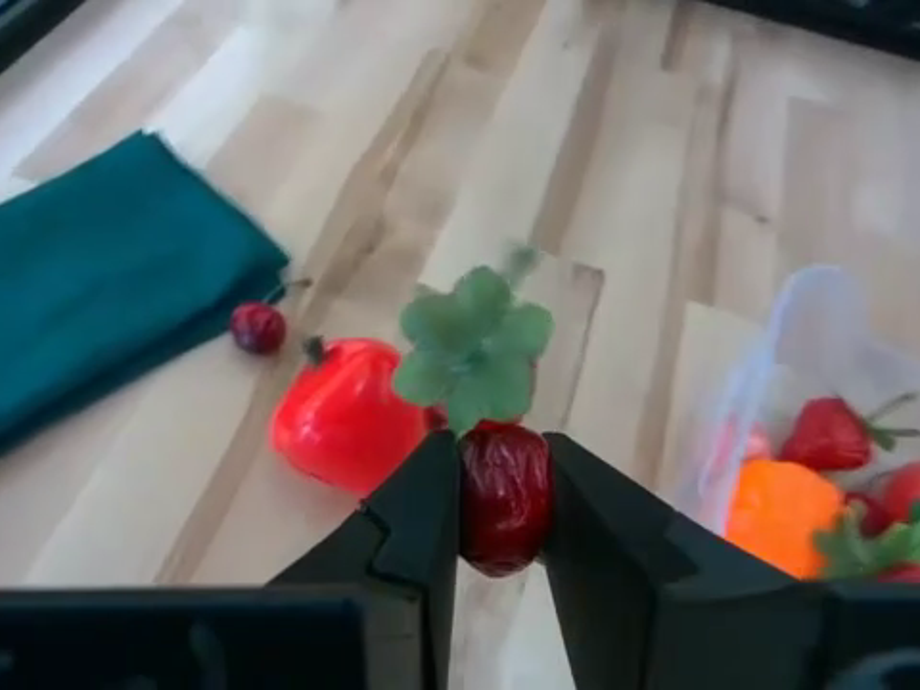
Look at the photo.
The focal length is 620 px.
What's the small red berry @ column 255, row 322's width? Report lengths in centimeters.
I'd say 2.2 centimeters.
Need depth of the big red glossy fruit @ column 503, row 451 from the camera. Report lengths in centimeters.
9.5 centimeters, roughly.
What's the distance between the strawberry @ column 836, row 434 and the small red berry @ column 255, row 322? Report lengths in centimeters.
Roughly 25.0 centimeters in a straight line.
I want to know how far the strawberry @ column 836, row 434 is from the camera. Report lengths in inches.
10.2 inches, roughly.
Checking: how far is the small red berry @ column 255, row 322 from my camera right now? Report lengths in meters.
The camera is 0.265 meters from the small red berry @ column 255, row 322.
